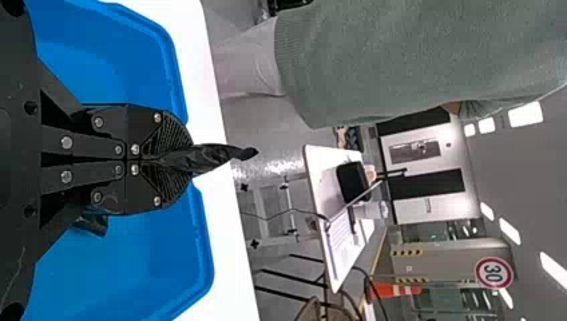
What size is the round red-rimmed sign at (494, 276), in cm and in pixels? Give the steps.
Real size: about 44.5 cm
Edges: (494, 257), (494, 288)
Apparent size = 288 - 257 = 31 px
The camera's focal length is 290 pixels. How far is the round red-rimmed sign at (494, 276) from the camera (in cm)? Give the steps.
Depth = focal length * real size / apparent size = 290 * 44.5 / 31 = 416.3 cm
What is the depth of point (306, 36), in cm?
66.6
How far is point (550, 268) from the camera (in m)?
4.356
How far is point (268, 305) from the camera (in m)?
1.973
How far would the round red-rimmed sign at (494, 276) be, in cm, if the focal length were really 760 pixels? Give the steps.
Depth = focal length * real size / apparent size = 760 * 44.5 / 31 = 1091.0 cm
